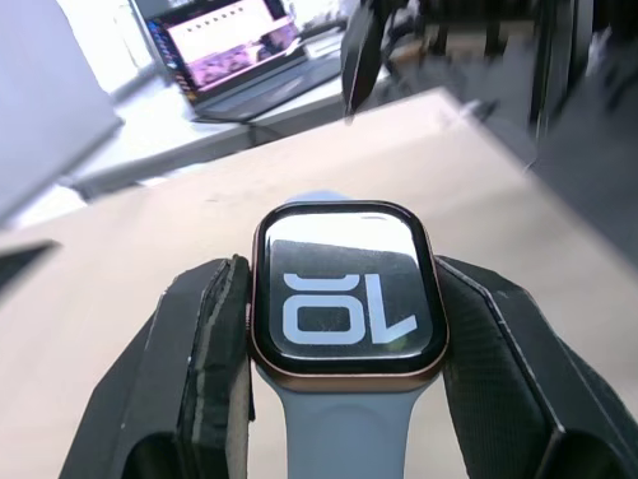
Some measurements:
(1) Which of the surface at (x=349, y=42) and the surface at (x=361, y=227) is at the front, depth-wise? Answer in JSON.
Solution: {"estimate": "surface at (x=361, y=227)"}
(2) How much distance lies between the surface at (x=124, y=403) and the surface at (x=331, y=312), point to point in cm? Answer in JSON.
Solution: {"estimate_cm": 3.9}
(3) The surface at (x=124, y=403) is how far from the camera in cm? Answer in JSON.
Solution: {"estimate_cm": 6.0}
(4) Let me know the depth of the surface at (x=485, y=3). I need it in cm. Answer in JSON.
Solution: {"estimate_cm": 22.0}
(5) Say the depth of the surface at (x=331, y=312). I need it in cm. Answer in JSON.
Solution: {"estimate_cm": 8.8}
